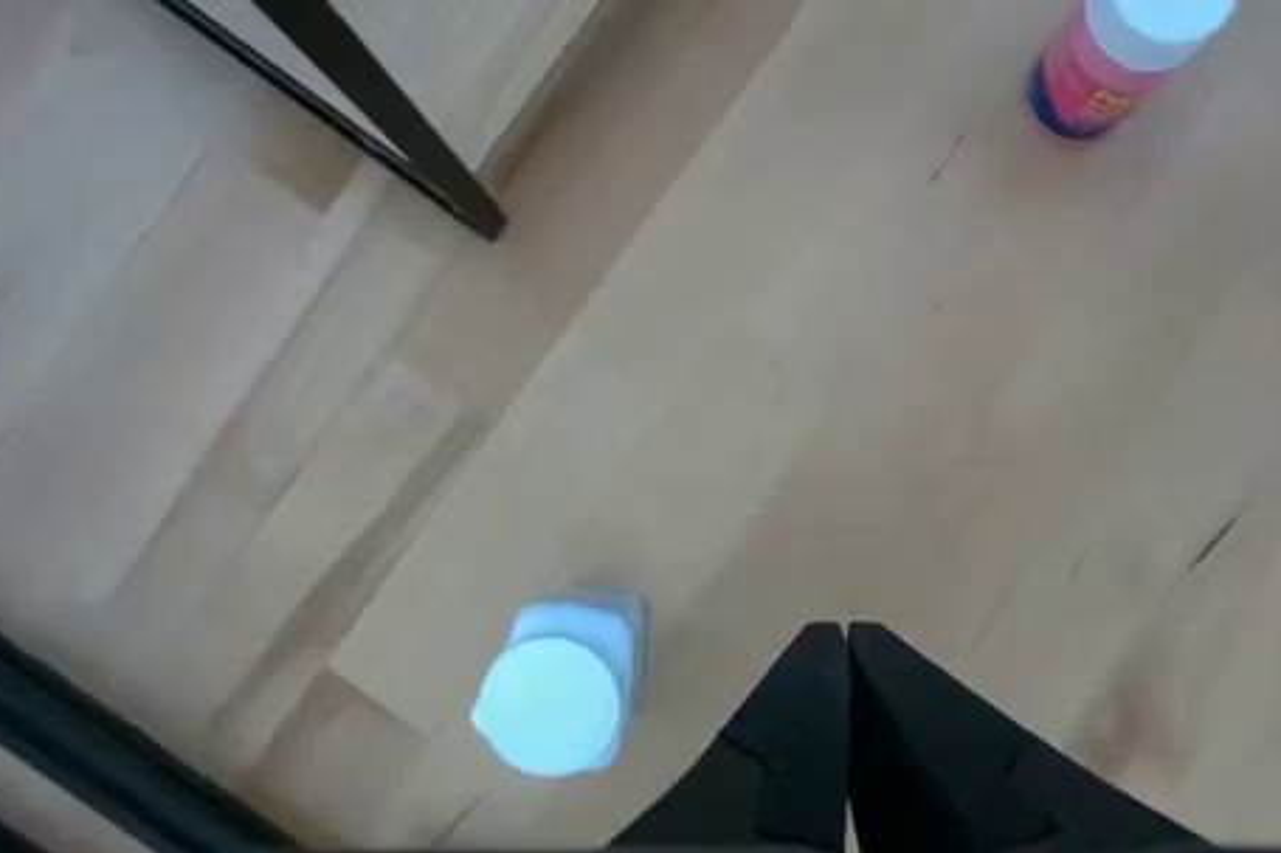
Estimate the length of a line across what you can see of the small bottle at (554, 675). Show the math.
Actual size ≈ 3.8 cm
Opposite edges: (499, 659), (631, 698)
Size in the image = sqrt((631 - 499)^2 + (698 - 659)^2) = 138 px
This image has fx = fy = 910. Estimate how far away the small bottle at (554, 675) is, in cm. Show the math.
Depth = focal length * actual size / size in the image = 910 * 3.8 / 138 = 25.1 cm
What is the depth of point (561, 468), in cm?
33.4
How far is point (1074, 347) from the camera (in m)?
0.338
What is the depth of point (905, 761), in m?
0.073
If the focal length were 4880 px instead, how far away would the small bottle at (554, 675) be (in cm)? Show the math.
Depth = focal length * actual size / size in the image = 4880 * 3.8 / 138 = 134.4 cm
